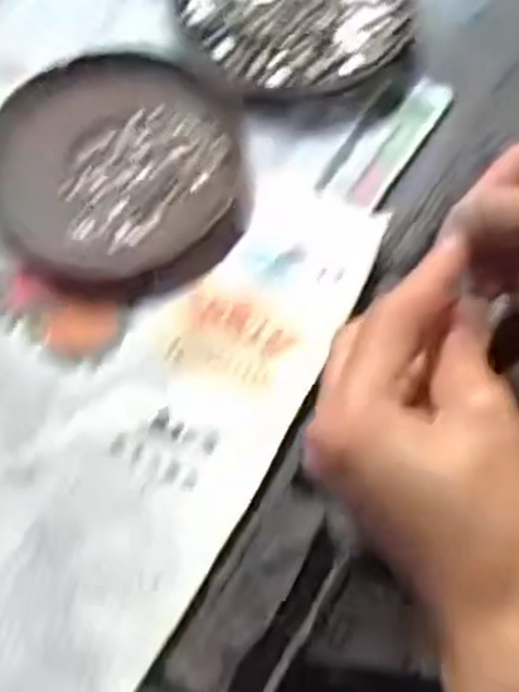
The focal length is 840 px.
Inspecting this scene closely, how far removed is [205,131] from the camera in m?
0.372

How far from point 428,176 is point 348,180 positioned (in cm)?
3.6

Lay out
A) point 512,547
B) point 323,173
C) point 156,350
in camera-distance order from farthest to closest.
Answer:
point 323,173 > point 156,350 > point 512,547

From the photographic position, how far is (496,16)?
398 millimetres

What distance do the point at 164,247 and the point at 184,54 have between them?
96 mm

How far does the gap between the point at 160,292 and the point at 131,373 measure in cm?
3.8

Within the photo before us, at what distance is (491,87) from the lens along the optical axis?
0.385 meters

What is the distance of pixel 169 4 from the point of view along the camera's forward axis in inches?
15.62

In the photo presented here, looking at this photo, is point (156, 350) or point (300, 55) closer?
point (156, 350)

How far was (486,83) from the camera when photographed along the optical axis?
38.5cm

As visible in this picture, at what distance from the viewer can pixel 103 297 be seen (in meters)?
0.354

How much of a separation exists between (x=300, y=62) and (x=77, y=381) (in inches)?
6.80

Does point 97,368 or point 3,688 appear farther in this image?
point 97,368

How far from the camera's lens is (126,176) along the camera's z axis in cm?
37.0

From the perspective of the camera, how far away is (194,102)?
377 millimetres

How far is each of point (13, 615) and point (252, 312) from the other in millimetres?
148

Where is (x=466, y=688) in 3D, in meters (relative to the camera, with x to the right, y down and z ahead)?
(0.056, 0.093, 0.222)

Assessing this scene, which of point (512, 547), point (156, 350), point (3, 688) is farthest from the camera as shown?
point (156, 350)

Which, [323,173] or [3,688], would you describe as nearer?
[3,688]

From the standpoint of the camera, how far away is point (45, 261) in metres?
0.352

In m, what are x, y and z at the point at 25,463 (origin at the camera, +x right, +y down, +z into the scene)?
(-0.089, 0.045, 0.319)

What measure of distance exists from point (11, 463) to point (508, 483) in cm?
18.7

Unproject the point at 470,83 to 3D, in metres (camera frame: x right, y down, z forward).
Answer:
(0.096, -0.120, 0.385)
